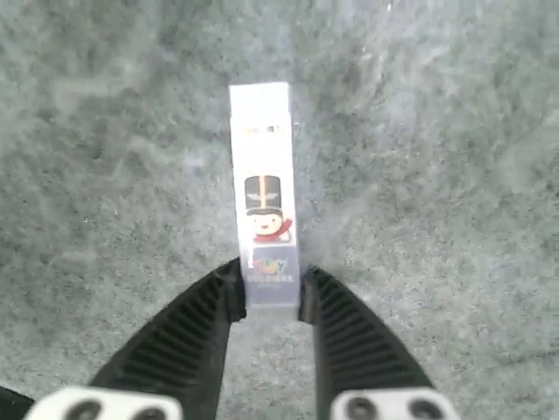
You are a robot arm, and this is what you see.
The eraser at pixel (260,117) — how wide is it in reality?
approx. 1.8 centimeters

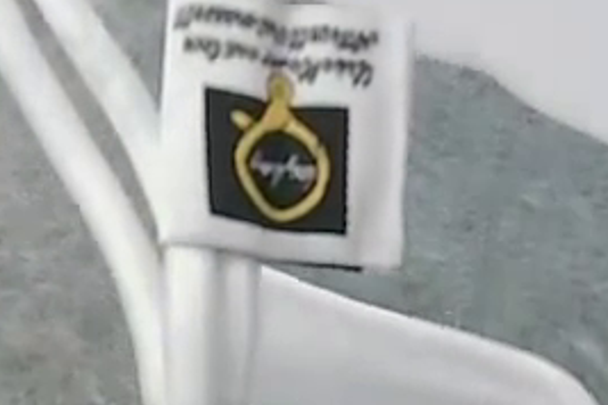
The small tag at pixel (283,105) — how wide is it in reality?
approx. 2.7 centimeters

